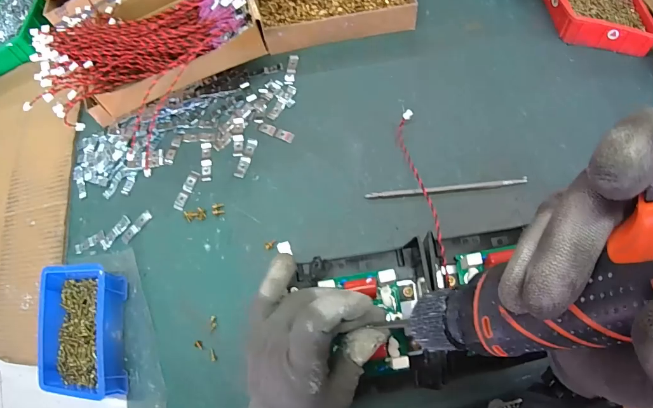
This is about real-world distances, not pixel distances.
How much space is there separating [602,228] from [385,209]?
12.30 inches

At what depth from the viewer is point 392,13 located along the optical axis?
0.459 m

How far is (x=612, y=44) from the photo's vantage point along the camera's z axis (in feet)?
1.469

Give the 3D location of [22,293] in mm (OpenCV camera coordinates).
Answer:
(-401, 128, 399)

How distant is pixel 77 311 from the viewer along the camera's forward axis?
0.372m

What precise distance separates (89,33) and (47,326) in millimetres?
356

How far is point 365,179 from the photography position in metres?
0.423

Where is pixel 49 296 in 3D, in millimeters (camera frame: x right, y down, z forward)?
(-314, 113, 360)

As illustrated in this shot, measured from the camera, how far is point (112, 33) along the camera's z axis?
38.9cm

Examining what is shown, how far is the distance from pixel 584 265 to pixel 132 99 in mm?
440

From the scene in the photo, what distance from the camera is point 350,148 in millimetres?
435

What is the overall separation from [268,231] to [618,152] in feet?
1.193

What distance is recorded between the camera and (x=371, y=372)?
32.2 centimetres

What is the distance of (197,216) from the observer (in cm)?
42.4

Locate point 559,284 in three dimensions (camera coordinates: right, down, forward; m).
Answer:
(0.072, 0.025, 0.103)

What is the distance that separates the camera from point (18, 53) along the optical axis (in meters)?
0.504

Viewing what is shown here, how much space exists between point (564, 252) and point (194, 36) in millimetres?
446

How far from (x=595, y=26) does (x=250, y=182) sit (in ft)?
1.773
